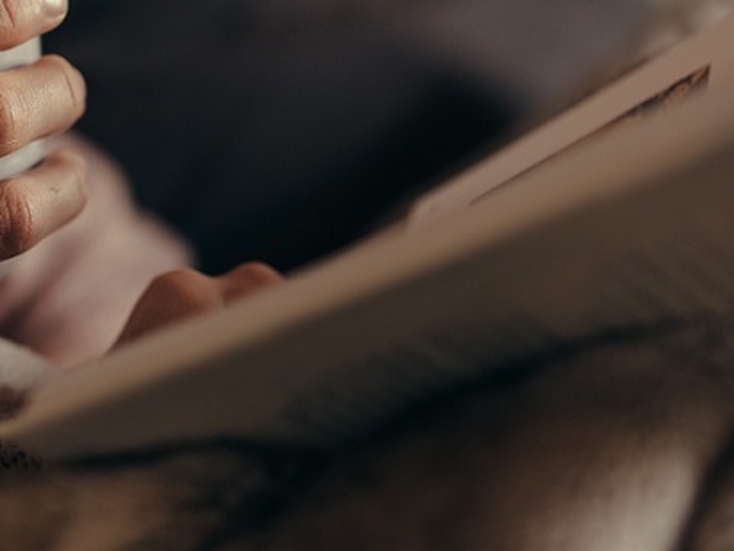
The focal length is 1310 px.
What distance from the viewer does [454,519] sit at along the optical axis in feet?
1.05

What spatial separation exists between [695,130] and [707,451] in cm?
10

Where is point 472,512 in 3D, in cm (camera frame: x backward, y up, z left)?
(-32, -6, -3)

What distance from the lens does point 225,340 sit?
328 mm

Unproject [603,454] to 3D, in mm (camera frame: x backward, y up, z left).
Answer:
(-321, -43, -58)

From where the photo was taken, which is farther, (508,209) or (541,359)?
(541,359)

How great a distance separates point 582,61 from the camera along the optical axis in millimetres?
1250

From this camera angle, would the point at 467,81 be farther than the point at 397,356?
Yes

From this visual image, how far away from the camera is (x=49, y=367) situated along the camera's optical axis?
0.56 meters

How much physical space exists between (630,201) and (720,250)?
4cm

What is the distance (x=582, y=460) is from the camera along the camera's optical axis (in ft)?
1.05

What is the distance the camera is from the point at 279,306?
1.06 feet

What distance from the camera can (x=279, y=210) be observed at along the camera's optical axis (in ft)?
3.33

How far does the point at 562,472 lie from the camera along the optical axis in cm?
32

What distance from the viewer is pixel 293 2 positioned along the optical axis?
3.68ft

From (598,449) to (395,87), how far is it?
0.77 metres

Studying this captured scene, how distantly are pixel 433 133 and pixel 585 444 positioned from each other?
777 mm

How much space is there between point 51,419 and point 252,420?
0.05m

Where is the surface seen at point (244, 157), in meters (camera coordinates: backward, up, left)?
(-1.00, 0.09, 0.09)

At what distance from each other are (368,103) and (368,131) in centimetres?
2

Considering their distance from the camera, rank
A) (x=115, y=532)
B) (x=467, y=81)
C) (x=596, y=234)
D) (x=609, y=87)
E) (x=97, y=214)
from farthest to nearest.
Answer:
1. (x=467, y=81)
2. (x=97, y=214)
3. (x=609, y=87)
4. (x=115, y=532)
5. (x=596, y=234)

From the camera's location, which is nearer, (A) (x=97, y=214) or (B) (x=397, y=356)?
(B) (x=397, y=356)

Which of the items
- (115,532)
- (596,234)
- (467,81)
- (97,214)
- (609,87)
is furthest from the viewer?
(467,81)
